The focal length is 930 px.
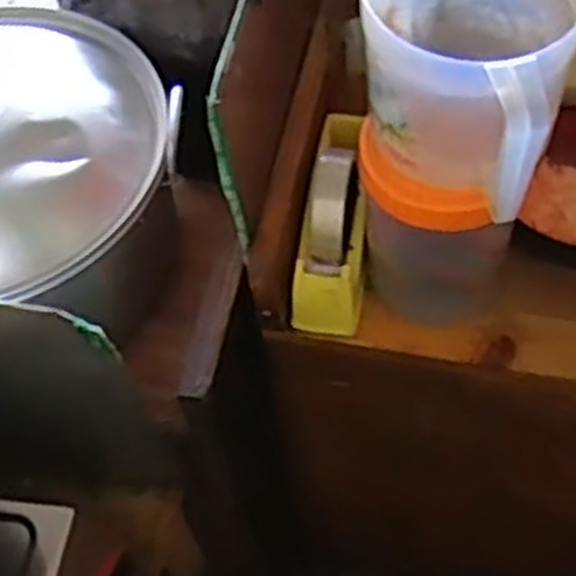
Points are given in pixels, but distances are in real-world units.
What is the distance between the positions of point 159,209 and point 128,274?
2.81 inches

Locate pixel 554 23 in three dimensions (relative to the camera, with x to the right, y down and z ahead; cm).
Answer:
(18.8, -18.6, 64.1)

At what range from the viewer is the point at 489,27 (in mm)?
674

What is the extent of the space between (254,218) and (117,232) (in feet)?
0.378

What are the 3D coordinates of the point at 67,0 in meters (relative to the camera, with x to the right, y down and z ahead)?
(-0.219, -0.285, 0.921)

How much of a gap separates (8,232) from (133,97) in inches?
6.31

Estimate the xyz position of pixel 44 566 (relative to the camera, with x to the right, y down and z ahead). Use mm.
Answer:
(-187, 214, 749)

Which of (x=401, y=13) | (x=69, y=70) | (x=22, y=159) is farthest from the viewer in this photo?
(x=69, y=70)

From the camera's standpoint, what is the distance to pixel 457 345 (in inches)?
30.35

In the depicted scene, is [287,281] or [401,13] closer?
[401,13]

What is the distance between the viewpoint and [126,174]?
2.571 feet

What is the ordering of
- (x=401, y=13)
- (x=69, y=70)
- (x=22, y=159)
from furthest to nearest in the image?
(x=69, y=70) > (x=22, y=159) > (x=401, y=13)

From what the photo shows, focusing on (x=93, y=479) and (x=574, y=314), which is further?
(x=93, y=479)

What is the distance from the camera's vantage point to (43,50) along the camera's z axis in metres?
0.859

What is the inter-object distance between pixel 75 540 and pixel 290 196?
1.055 ft

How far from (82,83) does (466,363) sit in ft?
1.346

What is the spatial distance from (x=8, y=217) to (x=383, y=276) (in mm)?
310

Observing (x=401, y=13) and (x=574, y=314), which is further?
(x=574, y=314)

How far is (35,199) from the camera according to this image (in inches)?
29.79

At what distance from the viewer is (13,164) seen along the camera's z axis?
74.9cm

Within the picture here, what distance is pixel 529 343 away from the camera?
779 millimetres

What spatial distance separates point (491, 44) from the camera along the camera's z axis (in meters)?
0.684

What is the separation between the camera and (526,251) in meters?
0.801
